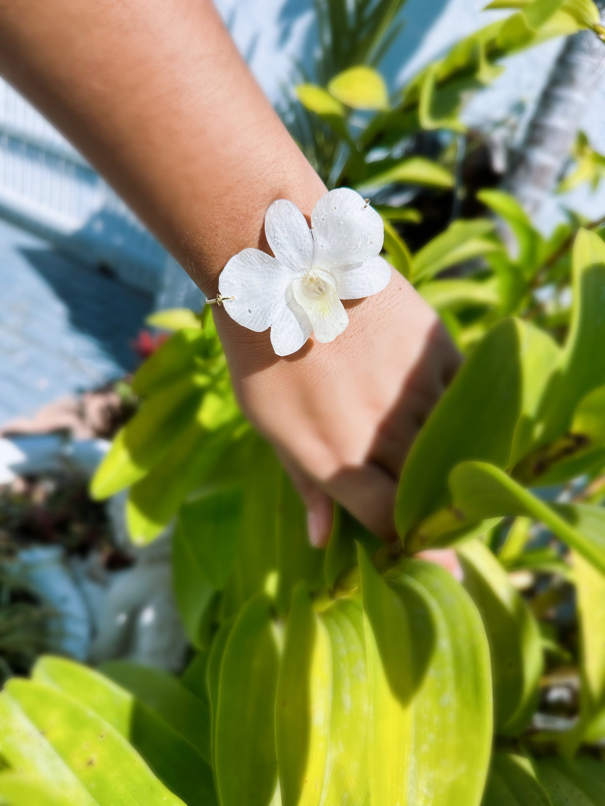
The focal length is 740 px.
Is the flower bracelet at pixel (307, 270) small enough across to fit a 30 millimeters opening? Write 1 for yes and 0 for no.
0
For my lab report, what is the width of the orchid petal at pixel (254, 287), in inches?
1.1 inches, roughly.
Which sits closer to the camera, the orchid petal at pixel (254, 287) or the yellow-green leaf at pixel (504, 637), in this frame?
Closer: the orchid petal
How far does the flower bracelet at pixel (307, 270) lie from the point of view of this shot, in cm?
It's roughly 26.8 centimeters from the lens.
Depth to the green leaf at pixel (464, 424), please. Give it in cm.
27.1 centimeters.
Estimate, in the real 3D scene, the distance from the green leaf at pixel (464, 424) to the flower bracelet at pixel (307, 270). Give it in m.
Best guess: 0.080 meters.
